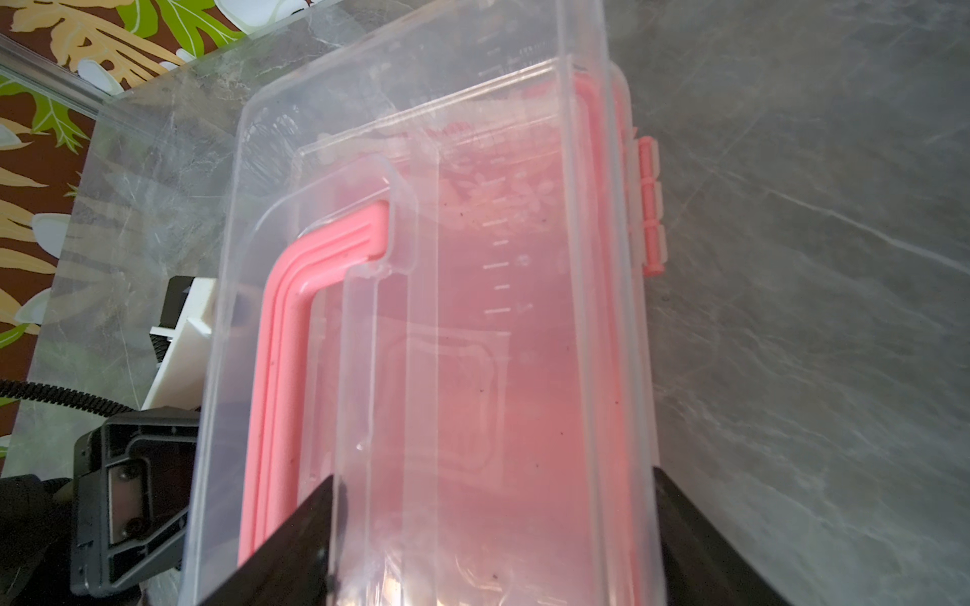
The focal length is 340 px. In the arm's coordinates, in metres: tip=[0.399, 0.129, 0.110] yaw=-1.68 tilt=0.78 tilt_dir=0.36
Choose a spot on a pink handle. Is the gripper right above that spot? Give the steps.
Pink handle: at (314, 263)
Where the gripper would land: (557, 436)
Gap right in the image: about -0.048 m
Gap up in the image: about 0.064 m
Image right, in the arm's axes = (cos(yaw), sin(yaw)) = (cos(-1.68), sin(-1.68)) = (-0.109, -0.994)
Image up, in the arm's axes = (-sin(yaw), cos(yaw)) = (0.994, -0.109)
Move = gap right * image right + gap up * image up = -0.048 * (-0.109, -0.994) + 0.064 * (0.994, -0.109) = (0.069, 0.041) m
New position = tip + move = (0.399, 0.129) + (0.069, 0.041) = (0.468, 0.170) m
Length of the move = sqrt(0.069^2 + 0.041^2) = 0.080 m
Lined up (within 0.02 m)? 0.080 >= 0.02, so no
